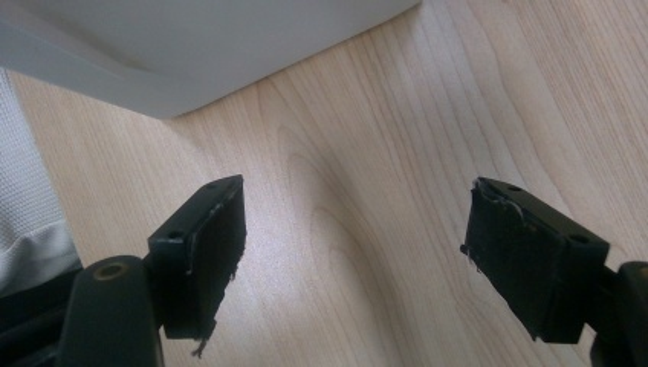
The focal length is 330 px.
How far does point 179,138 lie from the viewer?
17.4cm

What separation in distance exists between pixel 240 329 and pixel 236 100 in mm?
119

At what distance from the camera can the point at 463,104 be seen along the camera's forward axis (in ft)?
0.55

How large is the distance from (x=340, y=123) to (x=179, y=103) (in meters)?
0.08

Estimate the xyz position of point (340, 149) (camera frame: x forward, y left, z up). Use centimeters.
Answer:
(16.9, -0.8, 1.7)

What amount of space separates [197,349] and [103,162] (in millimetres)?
110

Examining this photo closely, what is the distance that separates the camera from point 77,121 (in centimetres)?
17.7

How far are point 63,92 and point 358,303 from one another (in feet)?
0.63

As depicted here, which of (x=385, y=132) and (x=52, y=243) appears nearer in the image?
(x=385, y=132)

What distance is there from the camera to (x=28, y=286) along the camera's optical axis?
0.30 metres

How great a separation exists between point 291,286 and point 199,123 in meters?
0.10

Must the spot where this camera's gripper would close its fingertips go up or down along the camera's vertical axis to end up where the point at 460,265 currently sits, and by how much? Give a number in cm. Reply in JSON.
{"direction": "down", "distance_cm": 3.5}

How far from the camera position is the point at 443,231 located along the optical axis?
0.545ft

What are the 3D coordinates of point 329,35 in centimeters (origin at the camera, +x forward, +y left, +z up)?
(15.3, -0.3, 6.8)

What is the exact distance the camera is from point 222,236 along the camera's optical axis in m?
0.08

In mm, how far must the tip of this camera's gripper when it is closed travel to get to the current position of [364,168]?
59

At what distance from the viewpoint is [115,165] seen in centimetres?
17.6

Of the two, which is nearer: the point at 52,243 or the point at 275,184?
the point at 275,184

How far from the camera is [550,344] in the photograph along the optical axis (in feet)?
0.53

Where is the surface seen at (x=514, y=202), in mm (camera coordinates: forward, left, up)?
(82, -47, -5)

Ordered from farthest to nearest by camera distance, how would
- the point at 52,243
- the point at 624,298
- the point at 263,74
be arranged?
the point at 52,243
the point at 263,74
the point at 624,298

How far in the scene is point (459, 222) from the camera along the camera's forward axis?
16.6 cm

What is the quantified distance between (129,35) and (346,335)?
0.15 m

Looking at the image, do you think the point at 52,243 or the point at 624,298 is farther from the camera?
the point at 52,243

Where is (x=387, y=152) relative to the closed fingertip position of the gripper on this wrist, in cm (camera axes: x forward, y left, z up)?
(5.6, -2.4, 2.2)

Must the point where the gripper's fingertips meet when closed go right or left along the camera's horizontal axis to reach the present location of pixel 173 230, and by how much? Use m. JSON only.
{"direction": "left", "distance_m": 0.040}

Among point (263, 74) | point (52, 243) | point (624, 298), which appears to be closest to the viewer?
point (624, 298)
